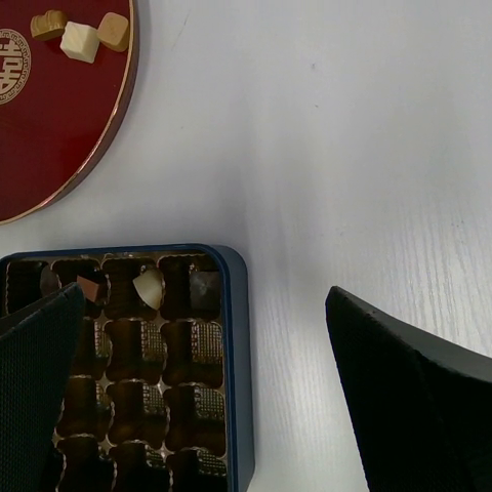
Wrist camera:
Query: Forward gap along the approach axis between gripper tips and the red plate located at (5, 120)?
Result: about 23.9 cm
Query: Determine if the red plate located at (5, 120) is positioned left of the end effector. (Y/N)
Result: Y
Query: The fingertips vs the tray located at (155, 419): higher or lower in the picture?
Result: higher
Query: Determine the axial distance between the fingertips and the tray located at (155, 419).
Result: about 1.1 cm
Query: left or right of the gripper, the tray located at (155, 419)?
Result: left
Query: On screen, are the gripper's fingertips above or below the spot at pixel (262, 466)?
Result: above
